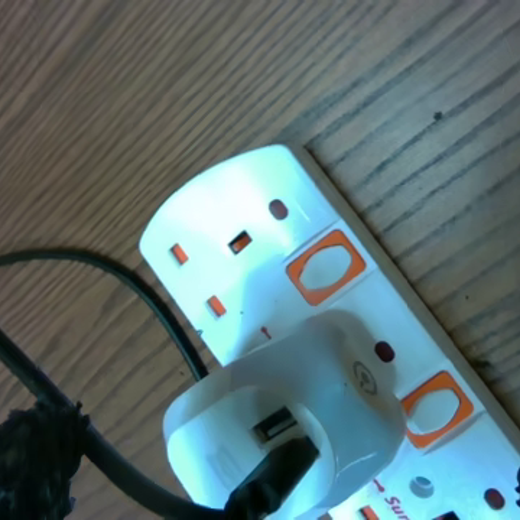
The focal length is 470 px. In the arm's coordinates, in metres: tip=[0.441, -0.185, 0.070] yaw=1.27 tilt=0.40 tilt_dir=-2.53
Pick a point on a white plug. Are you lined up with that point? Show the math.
White plug: pixel (288, 405)
Where the gripper would land: (338, 383)
Error right in the image ≈ -0.012 m
Error up in the image ≈ -0.007 m
Image right, in the arm's axes = (cos(yaw), sin(yaw)) = (cos(1.27), sin(1.27)) = (0.296, 0.955)
Image up, in the arm's axes = (-sin(yaw), cos(yaw)) = (-0.955, 0.296)
Move = error right × image right + error up × image up = -0.012 × (0.296, 0.955) + (-0.007) × (-0.955, 0.296) = (0.003, -0.014) m
Target = tip + move = (0.441, -0.185) + (0.003, -0.014) = (0.444, -0.199) m
Distance to move = √(0.003² + (-0.014)²) = 0.014 m
Lined up (within 0.02 m)? 0.014 < 0.02, so yes
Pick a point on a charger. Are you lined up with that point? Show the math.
Charger: pixel (275, 474)
Where the gripper would land: (338, 383)
Error right in the image ≈ -0.010 m
Error up in the image ≈ -0.017 m
Image right, in the arm's axes = (cos(yaw), sin(yaw)) = (cos(1.27), sin(1.27)) = (0.296, 0.955)
Image up, in the arm's axes = (-sin(yaw), cos(yaw)) = (-0.955, 0.296)
Move = error right × image right + error up × image up = -0.010 × (0.296, 0.955) + (-0.017) × (-0.955, 0.296) = (0.013, -0.015) m
Target = tip + move = (0.441, -0.185) + (0.013, -0.015) = (0.454, -0.200) m
Distance to move = √(0.013² + (-0.015)²) = 0.01985 m
Lined up (within 0.02 m)? 0.01985 < 0.02, so yes
